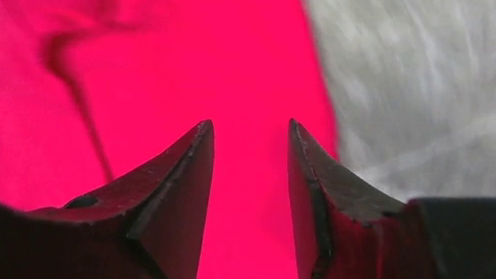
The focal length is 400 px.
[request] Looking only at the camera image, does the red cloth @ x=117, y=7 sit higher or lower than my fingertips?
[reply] higher
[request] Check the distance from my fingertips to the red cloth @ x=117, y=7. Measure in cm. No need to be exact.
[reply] 13
